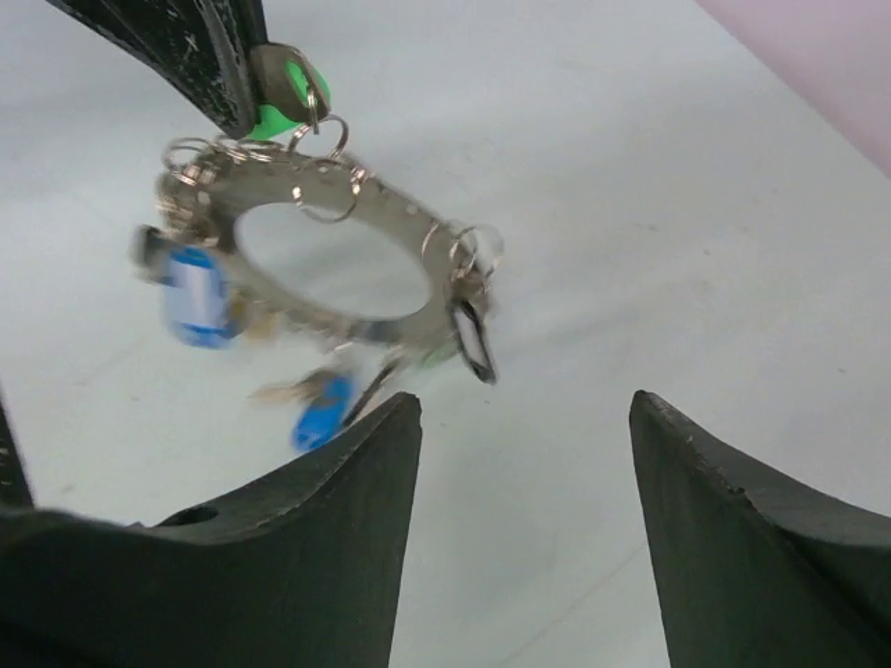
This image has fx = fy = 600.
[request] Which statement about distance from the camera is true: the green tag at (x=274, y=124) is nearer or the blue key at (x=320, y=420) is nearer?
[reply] the green tag is nearer
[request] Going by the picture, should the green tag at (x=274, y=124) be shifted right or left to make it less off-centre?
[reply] right
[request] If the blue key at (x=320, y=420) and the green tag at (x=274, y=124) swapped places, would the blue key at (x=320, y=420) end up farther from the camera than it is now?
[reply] no
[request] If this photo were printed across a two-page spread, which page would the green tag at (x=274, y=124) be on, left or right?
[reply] left
